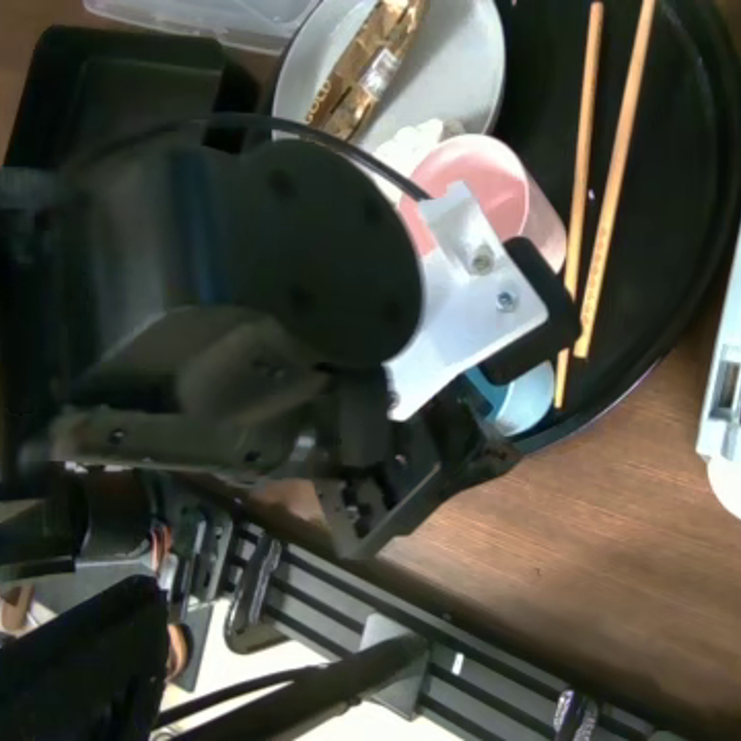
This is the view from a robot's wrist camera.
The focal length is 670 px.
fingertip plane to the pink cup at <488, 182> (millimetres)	280
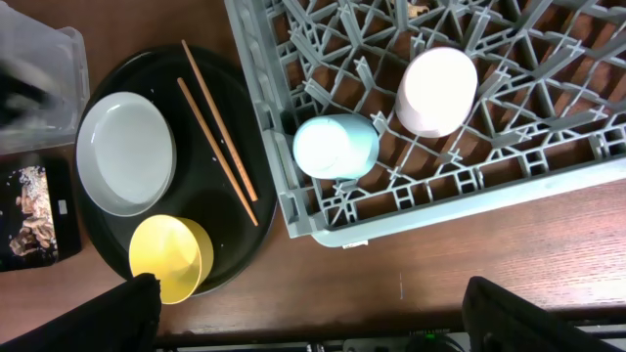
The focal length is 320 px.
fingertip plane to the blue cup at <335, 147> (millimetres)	201
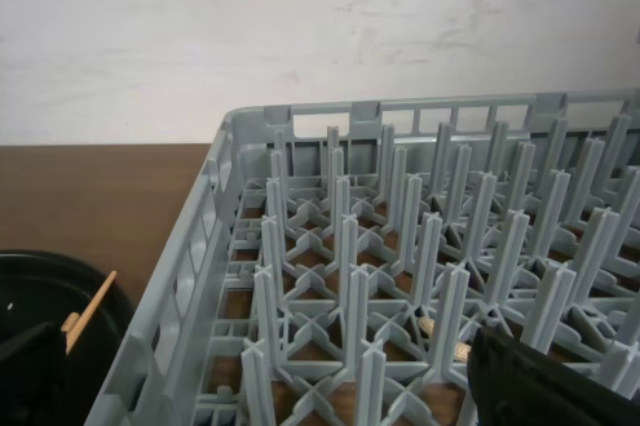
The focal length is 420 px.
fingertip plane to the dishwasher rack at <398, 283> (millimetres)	205
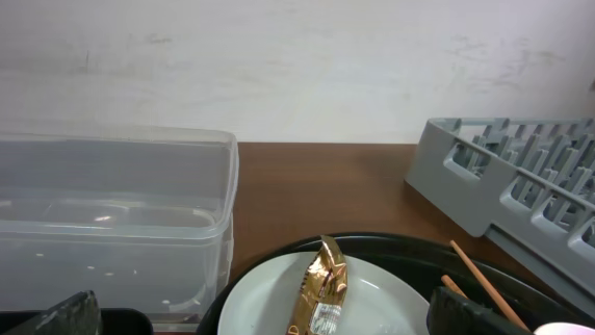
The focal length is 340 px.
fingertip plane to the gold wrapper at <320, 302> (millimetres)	139
